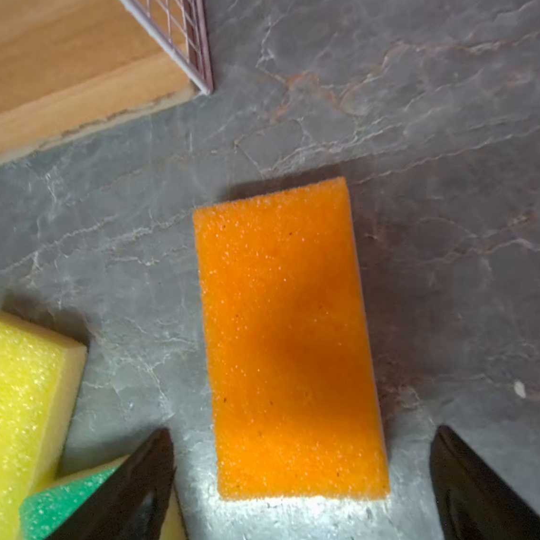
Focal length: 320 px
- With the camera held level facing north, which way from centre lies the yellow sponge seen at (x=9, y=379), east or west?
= west
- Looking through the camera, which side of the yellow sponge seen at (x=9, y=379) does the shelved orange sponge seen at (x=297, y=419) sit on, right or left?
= right
